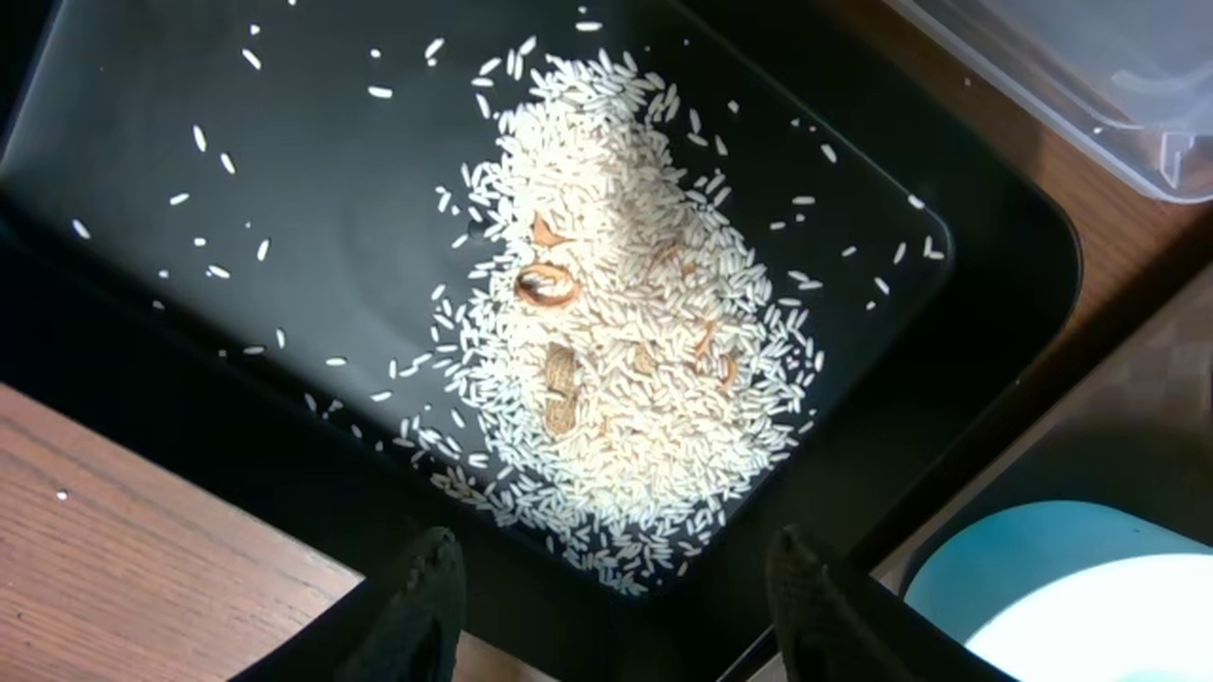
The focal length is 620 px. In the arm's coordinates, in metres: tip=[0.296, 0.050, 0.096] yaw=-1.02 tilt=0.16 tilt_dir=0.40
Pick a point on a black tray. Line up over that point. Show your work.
Black tray: at (103, 144)
Where the gripper would land: (601, 356)
Offset right in the picture: about -0.142 m
Offset up in the picture: about 0.060 m
Picture right, in the arm's axes = (cos(yaw), sin(yaw)) = (cos(-1.02), sin(-1.02)) = (0.523, -0.852)
Picture up, in the arm's axes = (-sin(yaw), cos(yaw)) = (0.852, 0.523)
Move = offset right * picture right + offset up * picture up = -0.142 * (0.523, -0.852) + 0.060 * (0.852, 0.523) = (-0.023, 0.152) m
Target = tip + move = (0.296, 0.050) + (-0.023, 0.152) = (0.273, 0.202) m
Distance to move = sqrt((-0.023)^2 + 0.152^2) = 0.154 m
Lined up before moving (within 0.02 m)? 0.154 >= 0.02, so no
